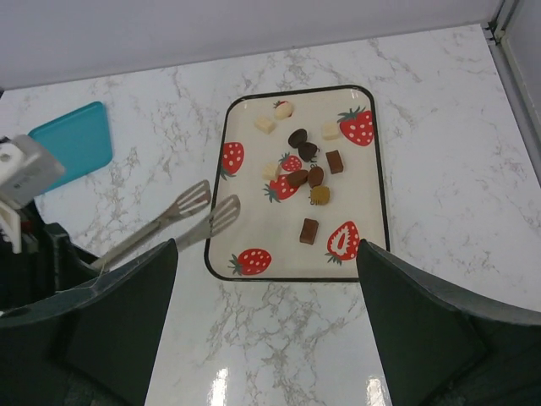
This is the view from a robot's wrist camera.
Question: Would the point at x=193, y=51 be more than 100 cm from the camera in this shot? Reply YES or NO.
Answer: NO.

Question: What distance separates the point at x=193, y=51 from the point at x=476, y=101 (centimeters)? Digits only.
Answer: 56.6

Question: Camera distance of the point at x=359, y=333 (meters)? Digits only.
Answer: 0.419

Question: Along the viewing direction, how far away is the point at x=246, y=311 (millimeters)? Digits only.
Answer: 461

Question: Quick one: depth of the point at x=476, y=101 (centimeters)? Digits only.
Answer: 54.0

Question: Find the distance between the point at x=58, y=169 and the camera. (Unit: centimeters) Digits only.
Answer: 23.2

